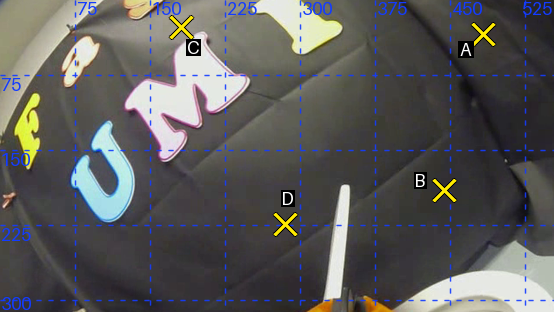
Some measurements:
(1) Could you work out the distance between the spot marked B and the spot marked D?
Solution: 0.424m.
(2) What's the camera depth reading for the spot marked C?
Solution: 0.823m.
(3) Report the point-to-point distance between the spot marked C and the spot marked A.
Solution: 0.896m.
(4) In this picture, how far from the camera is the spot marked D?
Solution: 0.686m.
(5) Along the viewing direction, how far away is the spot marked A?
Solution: 0.551m.
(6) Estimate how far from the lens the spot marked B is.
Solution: 0.635m.
